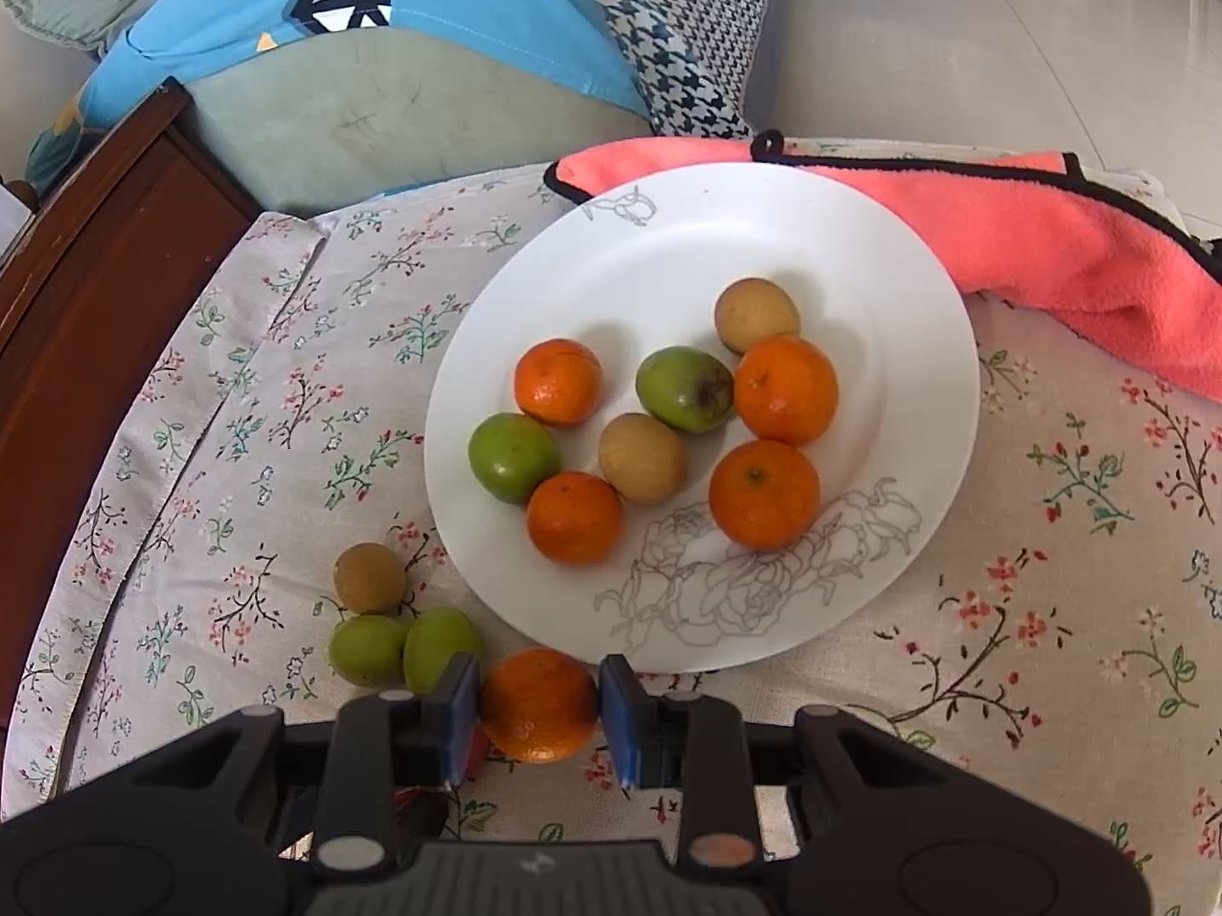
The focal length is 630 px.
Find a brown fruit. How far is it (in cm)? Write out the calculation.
Position in the image: (640, 452)
Endpoints: (611, 420), (673, 494)
Apparent span = √((673 − 611)² + (494 − 420)²) = 97 px
True span ≈ 3.0 cm
Distance = focal length × true span ÷ apparent span = 630 × 3.0 ÷ 97 = 19.5 cm
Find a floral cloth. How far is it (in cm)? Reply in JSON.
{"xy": [1045, 647], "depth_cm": 13.7}
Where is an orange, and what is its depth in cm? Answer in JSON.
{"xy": [786, 395], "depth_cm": 16.9}
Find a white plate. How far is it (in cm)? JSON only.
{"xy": [626, 276], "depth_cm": 24.6}
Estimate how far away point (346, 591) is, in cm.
22.7
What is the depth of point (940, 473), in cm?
15.3
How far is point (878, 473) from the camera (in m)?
0.166
